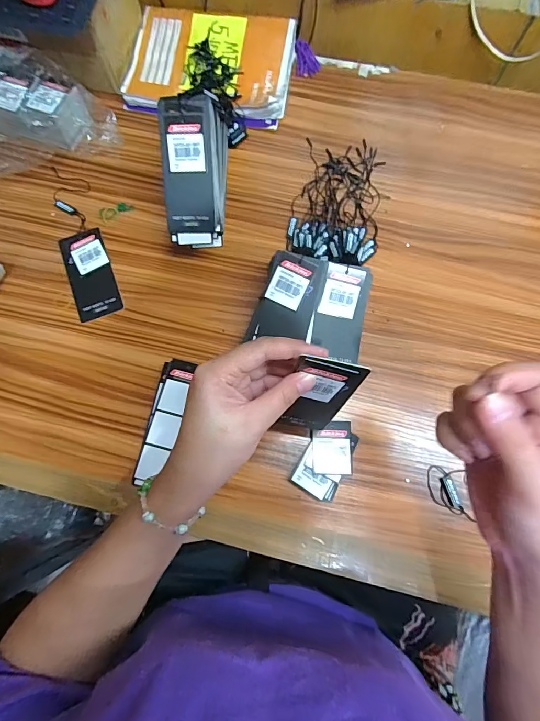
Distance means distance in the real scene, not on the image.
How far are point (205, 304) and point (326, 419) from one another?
0.194 m

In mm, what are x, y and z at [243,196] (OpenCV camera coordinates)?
(-33, -201, 458)

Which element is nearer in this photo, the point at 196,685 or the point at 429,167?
the point at 196,685

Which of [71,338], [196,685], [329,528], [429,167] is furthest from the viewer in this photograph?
[429,167]

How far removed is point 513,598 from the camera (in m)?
0.238

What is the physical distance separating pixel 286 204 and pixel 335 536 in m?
0.368

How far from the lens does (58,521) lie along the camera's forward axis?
1.900 feet

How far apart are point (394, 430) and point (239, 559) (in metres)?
0.247

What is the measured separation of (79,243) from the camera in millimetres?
439

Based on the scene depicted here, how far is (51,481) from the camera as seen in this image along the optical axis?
14.67 inches

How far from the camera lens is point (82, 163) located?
0.468 meters

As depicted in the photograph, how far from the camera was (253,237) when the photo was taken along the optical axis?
44.7cm

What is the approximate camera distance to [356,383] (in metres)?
0.268

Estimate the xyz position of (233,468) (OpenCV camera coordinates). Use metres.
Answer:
(-0.023, 0.070, 0.251)

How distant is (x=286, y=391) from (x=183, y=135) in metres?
0.274

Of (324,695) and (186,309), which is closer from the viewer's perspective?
(324,695)

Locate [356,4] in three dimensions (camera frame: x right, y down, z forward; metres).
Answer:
(0.107, -0.440, 0.454)

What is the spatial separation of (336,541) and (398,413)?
138 millimetres

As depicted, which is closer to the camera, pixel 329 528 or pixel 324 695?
pixel 324 695

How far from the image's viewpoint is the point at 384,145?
46.6 cm

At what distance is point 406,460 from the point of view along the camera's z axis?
0.385m

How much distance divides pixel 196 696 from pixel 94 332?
331 mm

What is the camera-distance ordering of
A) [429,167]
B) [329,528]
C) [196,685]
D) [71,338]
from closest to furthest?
[196,685]
[329,528]
[71,338]
[429,167]
